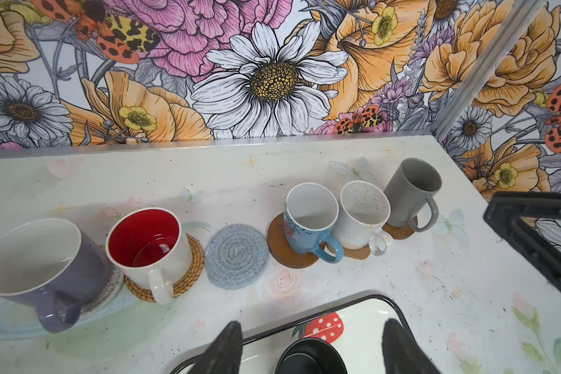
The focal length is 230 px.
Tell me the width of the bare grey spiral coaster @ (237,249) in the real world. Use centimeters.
roughly 10.3cm
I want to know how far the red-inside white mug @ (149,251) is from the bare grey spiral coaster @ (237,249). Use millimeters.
roughly 130mm
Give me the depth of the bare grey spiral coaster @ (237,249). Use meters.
roughly 0.405m
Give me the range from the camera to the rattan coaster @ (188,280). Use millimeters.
roughly 362mm
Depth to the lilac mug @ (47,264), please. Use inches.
roughly 12.5in
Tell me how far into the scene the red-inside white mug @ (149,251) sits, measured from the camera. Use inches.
roughly 14.3in
